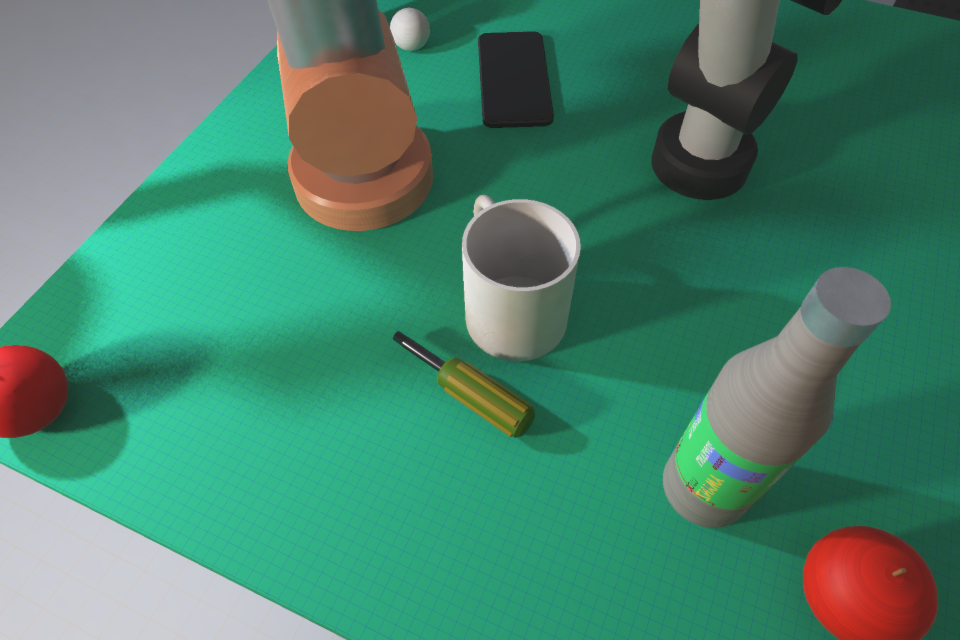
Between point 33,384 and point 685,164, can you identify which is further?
point 685,164

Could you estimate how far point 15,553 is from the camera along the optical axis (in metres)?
1.181

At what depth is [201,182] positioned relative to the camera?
64.5cm

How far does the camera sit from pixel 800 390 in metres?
0.325

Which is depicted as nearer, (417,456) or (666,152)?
(417,456)

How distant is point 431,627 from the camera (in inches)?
16.98

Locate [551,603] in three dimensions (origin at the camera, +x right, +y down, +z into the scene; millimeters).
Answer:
(46, 182, 438)

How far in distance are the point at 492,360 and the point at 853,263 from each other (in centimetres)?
32.4

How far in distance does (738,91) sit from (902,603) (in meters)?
0.369

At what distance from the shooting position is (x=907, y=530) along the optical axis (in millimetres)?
462

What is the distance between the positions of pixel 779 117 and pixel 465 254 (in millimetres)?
409

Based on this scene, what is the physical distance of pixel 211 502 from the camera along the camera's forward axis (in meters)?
0.477

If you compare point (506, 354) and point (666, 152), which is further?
point (666, 152)

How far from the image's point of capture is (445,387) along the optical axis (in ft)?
1.664

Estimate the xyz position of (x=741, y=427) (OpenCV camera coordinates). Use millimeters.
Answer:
(135, 56, 353)

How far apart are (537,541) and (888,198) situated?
45.6cm

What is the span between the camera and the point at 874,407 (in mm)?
512
